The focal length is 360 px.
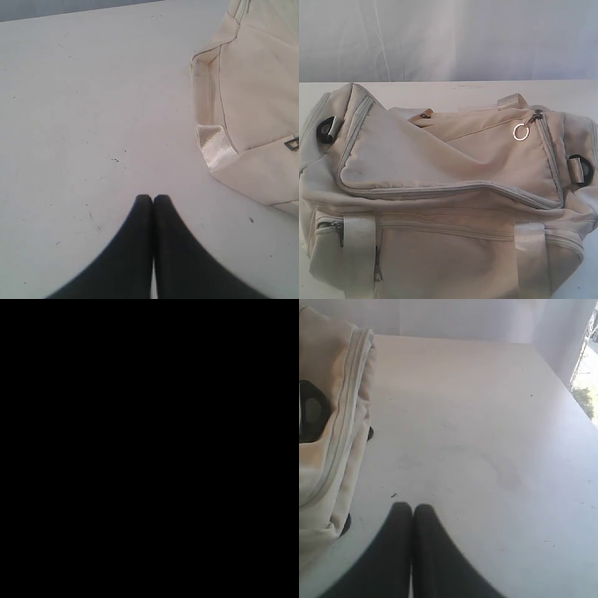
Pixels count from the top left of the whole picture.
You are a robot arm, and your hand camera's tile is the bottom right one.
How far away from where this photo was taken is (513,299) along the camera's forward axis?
26.55 inches

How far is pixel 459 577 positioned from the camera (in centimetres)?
7.8

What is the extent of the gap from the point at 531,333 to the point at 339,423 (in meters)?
0.564

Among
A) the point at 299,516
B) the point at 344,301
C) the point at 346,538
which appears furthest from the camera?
the point at 344,301

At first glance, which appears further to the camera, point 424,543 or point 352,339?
point 352,339

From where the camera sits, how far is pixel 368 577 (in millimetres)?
75

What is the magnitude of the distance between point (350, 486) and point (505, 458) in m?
0.169

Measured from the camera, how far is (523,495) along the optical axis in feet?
1.173

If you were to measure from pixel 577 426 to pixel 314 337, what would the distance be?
0.334 m

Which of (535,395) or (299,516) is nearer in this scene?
(299,516)

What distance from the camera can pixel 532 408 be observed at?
49.3 cm

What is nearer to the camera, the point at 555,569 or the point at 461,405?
the point at 555,569

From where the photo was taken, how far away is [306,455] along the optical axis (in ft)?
0.721

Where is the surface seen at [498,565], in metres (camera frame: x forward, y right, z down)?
(0.292, 0.038, 0.090)

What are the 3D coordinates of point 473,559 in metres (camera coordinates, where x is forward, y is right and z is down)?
(0.293, 0.019, 0.087)

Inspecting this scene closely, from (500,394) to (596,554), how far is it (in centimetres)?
26.6

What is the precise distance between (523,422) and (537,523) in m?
0.166

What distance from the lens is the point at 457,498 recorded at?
0.345 meters

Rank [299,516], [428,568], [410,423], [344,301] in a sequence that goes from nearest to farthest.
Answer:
1. [428,568]
2. [299,516]
3. [410,423]
4. [344,301]

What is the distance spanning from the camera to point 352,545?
29.0 centimetres

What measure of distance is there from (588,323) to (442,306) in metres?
0.273

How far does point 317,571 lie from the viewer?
0.882ft

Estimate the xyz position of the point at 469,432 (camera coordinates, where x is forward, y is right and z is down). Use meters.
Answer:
(0.436, 0.025, -0.019)
